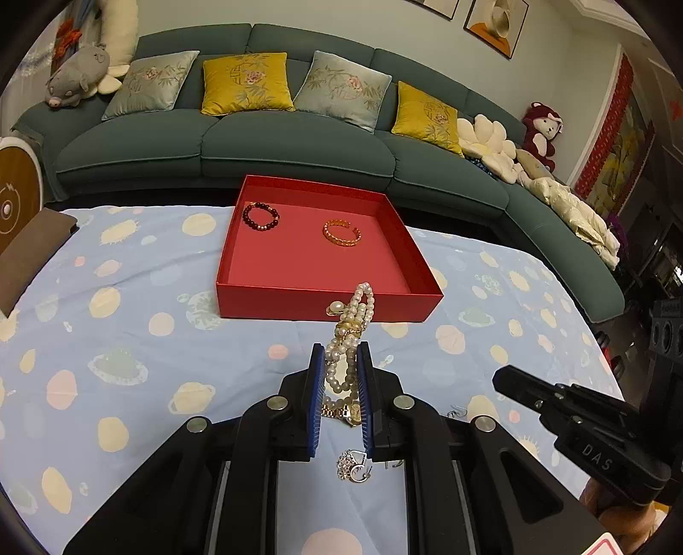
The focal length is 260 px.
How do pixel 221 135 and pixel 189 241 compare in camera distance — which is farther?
pixel 221 135

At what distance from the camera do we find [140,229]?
0.295 meters

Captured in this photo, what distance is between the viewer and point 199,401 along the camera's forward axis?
18.5 cm

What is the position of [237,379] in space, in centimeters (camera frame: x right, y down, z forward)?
(-9.3, 8.1, 21.1)

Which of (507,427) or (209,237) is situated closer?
(507,427)

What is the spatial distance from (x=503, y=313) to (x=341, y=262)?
28.2 cm

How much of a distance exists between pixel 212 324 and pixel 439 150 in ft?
4.156

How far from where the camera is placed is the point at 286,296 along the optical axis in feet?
0.785

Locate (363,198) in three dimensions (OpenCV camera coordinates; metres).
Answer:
(0.036, -0.153, 0.441)

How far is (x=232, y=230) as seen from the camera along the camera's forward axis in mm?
294

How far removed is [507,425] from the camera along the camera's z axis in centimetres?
23.7

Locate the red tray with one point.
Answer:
(320, 305)

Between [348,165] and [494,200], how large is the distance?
0.759m

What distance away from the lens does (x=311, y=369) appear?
100mm

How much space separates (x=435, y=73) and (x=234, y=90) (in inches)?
47.53

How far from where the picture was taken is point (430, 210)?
1.108 meters

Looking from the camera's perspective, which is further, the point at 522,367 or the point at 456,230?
the point at 456,230

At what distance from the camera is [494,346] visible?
1.059ft
